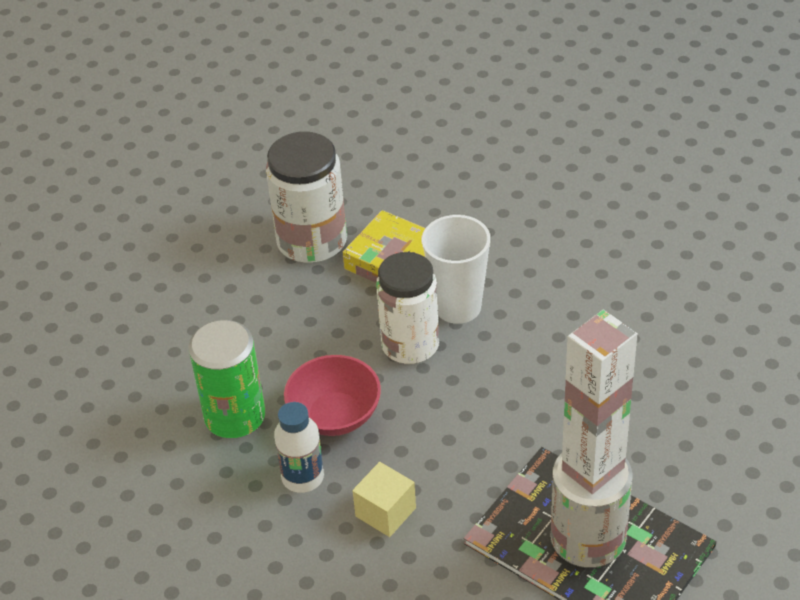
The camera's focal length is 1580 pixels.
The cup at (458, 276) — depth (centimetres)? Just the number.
171

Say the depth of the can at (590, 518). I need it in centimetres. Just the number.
147

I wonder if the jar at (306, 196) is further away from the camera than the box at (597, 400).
Yes.

